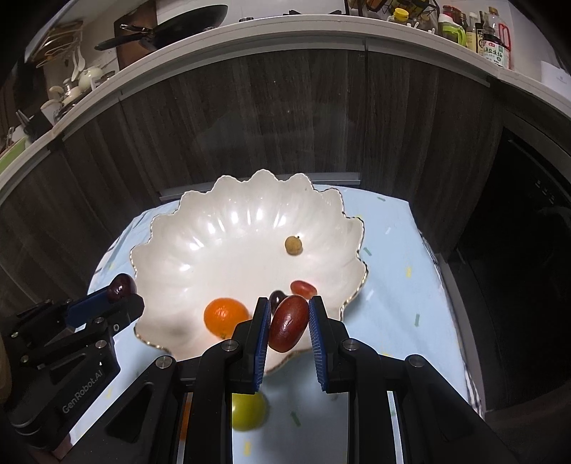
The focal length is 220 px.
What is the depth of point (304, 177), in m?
0.301
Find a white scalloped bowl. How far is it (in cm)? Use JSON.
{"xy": [221, 245], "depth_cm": 31.7}
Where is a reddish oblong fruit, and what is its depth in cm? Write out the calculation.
Location: (290, 319)
Edges: (273, 316), (303, 331)
Size in pixels = sqrt((303 - 273)^2 + (331 - 316)^2) = 34 px
True size: about 1.8 cm
Distance = focal length * true size / size in pixels = 220 * 1.8 / 34 = 11.6 cm
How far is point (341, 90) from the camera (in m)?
0.368
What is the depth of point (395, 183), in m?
0.533
